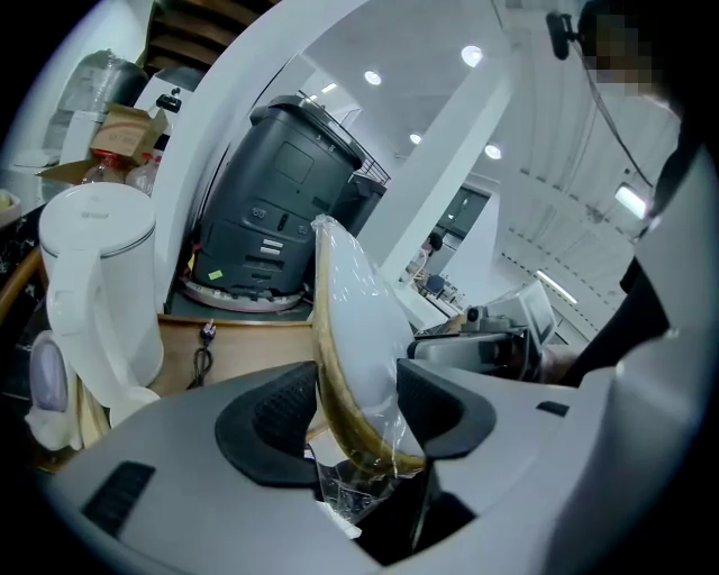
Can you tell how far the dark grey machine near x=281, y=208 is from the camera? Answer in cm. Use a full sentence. The distance from the camera to the dark grey machine near x=281, y=208 comes out to 67.1 centimetres.
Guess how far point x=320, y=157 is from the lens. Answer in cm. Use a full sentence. In this image, the depth of point x=320, y=157 is roughly 63.7 centimetres.
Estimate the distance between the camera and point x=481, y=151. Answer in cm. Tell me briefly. The camera is separated from point x=481, y=151 by 66.9 centimetres.
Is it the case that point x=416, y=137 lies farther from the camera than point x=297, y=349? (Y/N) Y
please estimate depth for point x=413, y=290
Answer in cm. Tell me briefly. Point x=413, y=290 is at a depth of 150.2 centimetres.
